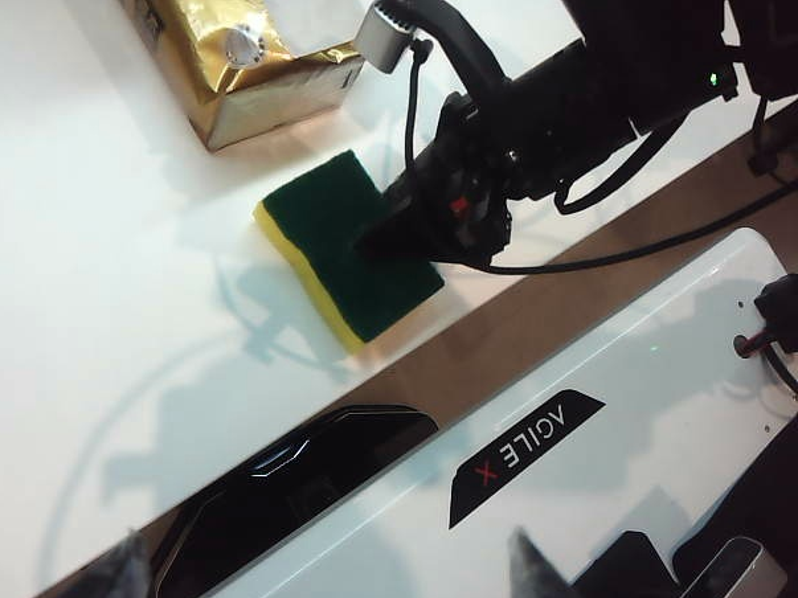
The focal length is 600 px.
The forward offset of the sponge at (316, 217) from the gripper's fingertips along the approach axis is 268 millimeters.
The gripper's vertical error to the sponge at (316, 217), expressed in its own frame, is 39 millimeters down.
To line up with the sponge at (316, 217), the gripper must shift left.
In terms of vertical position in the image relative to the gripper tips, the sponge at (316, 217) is further up.
